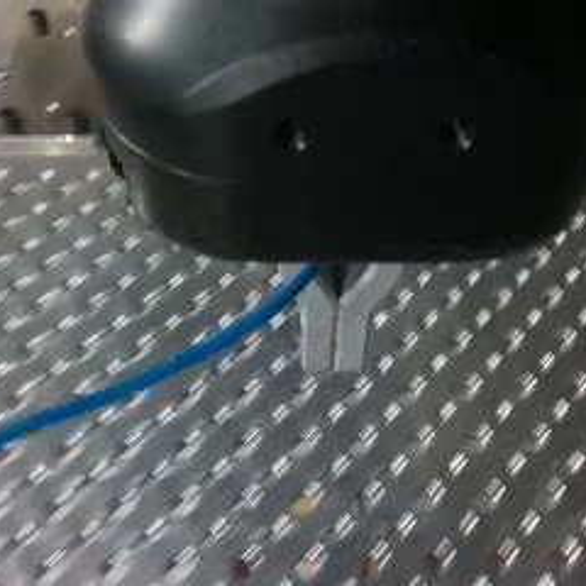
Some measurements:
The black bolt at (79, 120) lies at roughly 346 millimeters from the camera.
